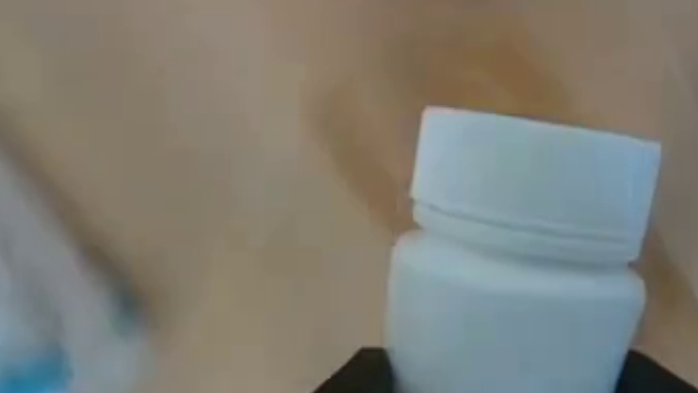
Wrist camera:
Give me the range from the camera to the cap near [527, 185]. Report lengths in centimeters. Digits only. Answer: 8.5
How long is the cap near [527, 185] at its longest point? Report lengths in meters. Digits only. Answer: 0.032
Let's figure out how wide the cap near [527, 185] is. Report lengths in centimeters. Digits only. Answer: 1.7
